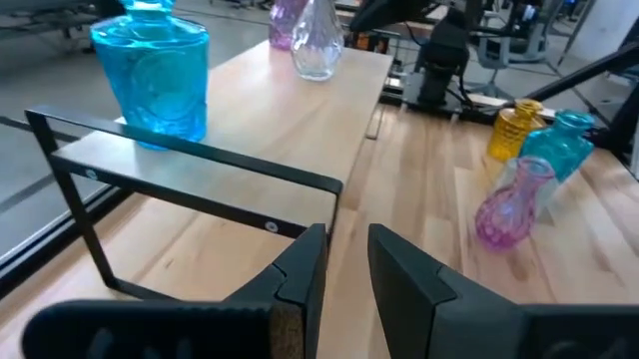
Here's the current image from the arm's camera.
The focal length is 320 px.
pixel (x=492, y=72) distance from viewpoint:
132.7 in
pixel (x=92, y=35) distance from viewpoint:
7.4 in
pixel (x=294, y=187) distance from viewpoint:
8.4 in
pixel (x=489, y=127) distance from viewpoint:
26.7 in
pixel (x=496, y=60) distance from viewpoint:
109.5 in
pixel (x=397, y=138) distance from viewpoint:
23.6 in
